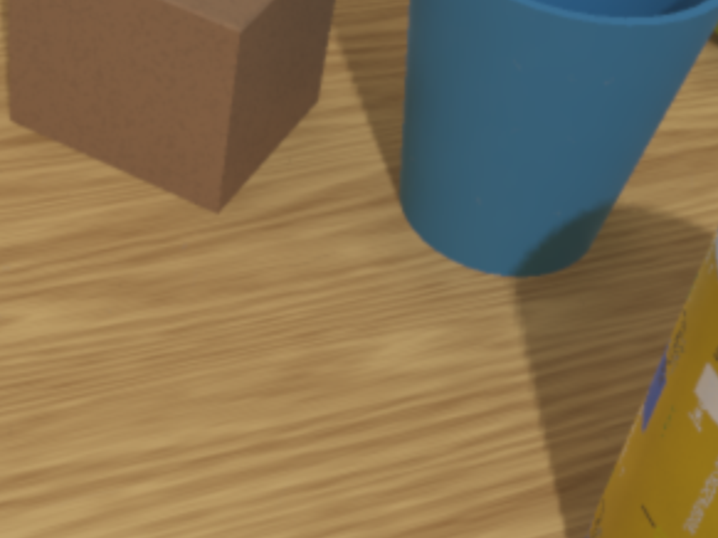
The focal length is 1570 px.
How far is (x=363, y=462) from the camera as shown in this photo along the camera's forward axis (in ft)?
1.28

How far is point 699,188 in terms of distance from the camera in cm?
49.2

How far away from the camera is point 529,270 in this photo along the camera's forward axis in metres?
0.45

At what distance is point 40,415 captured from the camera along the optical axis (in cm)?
38.6

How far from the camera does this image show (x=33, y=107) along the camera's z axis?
1.494ft
